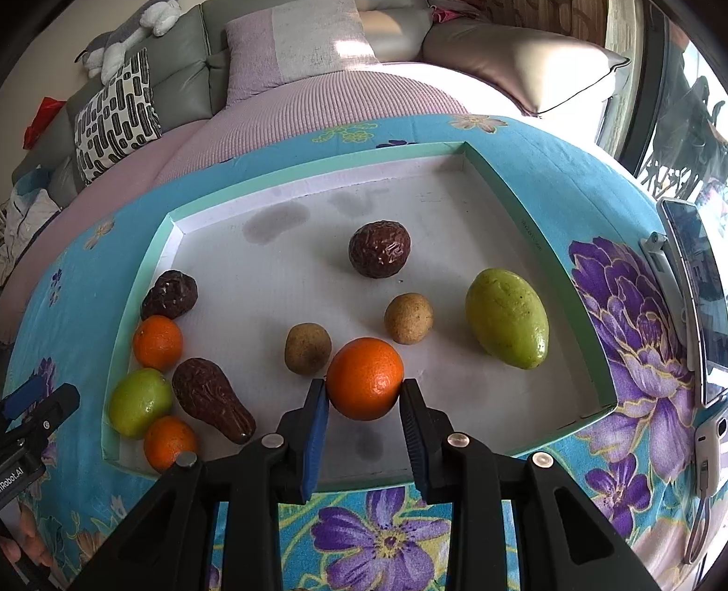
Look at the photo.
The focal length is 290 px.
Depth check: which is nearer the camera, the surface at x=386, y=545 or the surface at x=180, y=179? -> The surface at x=386, y=545
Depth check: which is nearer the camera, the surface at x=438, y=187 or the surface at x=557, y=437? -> The surface at x=557, y=437
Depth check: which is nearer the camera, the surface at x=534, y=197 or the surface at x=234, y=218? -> The surface at x=534, y=197
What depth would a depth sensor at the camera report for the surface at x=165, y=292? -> 6 inches
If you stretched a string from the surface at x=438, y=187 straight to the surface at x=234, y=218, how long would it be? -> 7 inches
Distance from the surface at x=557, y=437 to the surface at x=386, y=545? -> 4 inches
